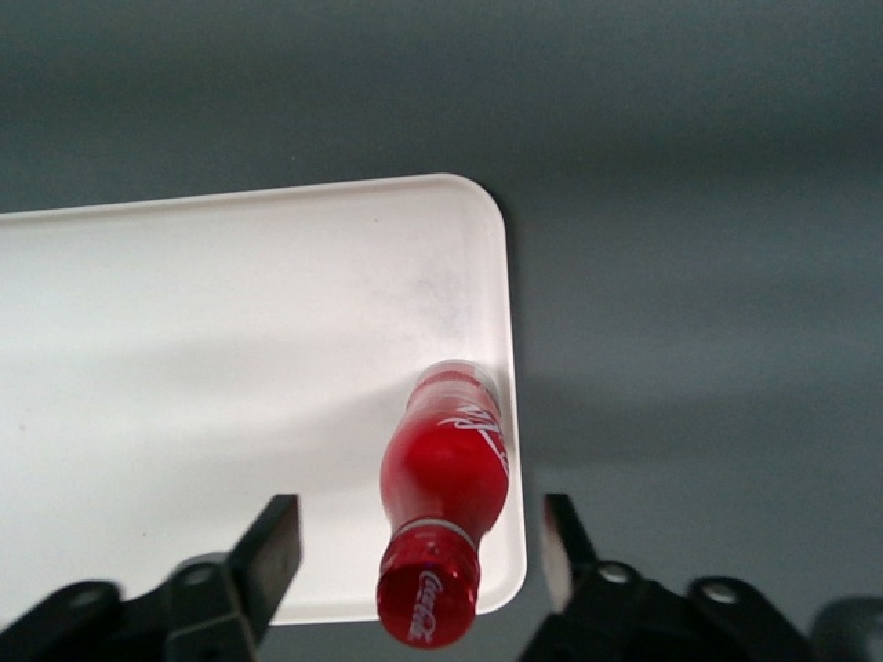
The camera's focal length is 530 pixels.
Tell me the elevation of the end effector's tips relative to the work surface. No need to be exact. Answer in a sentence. I'd estimate 16 cm.
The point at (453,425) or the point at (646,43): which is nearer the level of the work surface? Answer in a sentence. It's the point at (646,43).
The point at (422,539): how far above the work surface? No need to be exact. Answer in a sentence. It's 17 cm up.
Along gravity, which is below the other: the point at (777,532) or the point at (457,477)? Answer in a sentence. It's the point at (777,532).
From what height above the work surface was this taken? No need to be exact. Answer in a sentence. The camera is at 31 cm.
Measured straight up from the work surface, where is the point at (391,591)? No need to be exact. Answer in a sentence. Its height is 18 cm.
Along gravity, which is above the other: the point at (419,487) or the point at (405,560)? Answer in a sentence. It's the point at (405,560).
